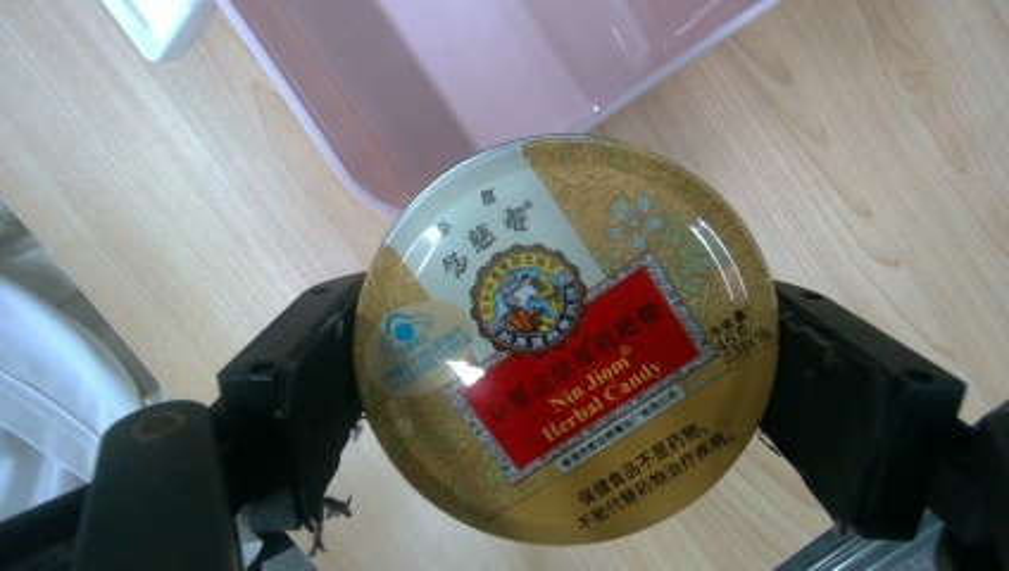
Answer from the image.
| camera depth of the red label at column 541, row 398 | 3 inches |
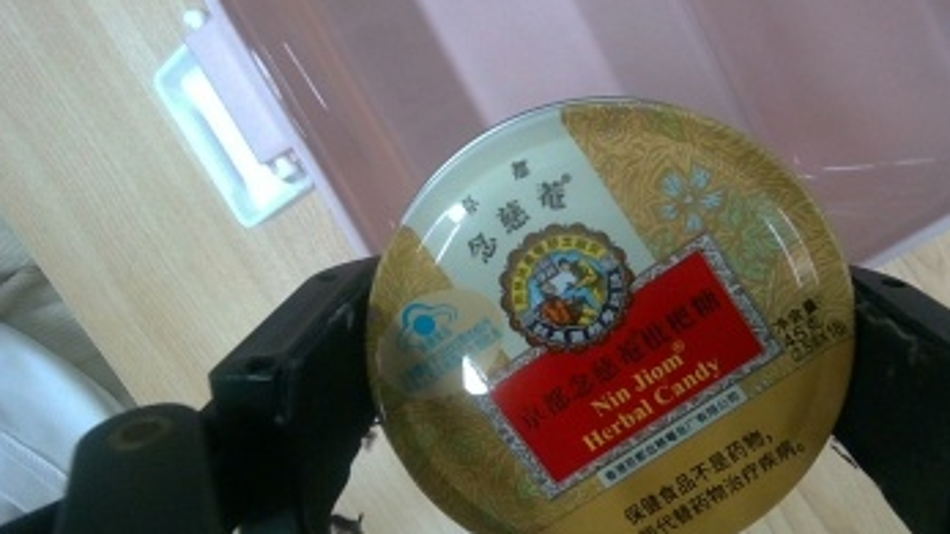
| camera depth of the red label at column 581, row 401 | 3 inches |
